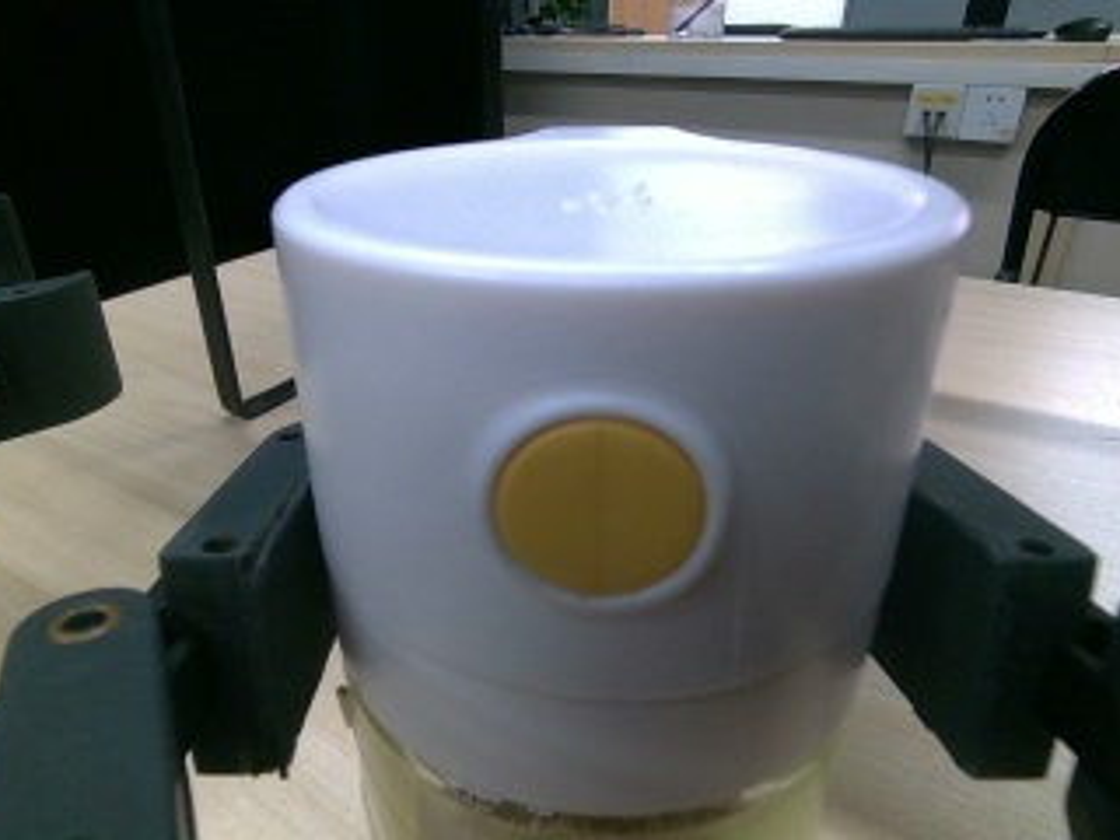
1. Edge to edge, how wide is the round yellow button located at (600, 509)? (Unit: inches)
0.6 in
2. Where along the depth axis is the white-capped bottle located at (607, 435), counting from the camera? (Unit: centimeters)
5.4 cm
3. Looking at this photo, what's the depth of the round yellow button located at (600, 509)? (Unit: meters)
0.056 m
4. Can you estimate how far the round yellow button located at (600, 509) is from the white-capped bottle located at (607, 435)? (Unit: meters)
0.006 m
